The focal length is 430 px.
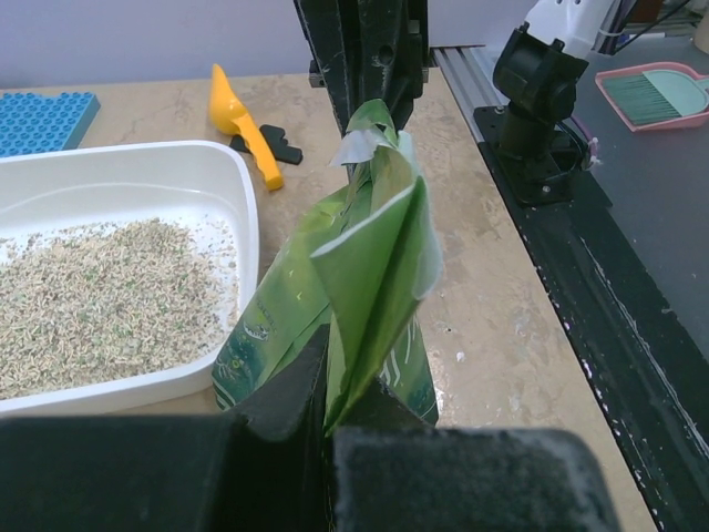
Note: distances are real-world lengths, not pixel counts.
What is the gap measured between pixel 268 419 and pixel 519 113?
523 mm

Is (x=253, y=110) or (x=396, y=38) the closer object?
(x=396, y=38)

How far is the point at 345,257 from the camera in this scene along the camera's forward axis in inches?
3.03

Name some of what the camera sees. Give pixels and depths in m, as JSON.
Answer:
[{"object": "litter box", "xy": [133, 165], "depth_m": 0.459}]

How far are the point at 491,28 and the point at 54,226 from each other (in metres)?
0.718

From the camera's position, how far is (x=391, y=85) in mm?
256

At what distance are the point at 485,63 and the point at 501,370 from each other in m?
0.559

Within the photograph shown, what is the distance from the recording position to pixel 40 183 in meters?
0.453

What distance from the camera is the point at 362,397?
3.52 inches

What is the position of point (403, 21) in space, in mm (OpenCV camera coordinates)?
(22, -128, 221)

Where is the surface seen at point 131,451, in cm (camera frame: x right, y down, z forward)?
(-1.7, 1.4, 3.2)

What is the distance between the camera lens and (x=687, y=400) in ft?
1.196

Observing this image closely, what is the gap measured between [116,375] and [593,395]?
1.373 ft

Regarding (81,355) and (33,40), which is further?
(33,40)

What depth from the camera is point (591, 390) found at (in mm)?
378

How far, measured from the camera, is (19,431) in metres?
0.033

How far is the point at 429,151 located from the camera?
22.89 inches

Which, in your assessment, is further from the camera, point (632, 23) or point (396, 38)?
point (632, 23)
